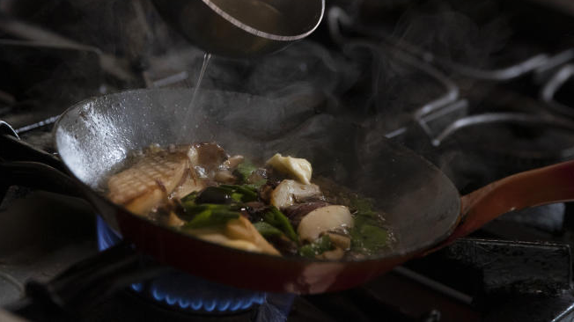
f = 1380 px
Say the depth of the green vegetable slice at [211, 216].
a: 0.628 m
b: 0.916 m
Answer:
a: 0.628 m
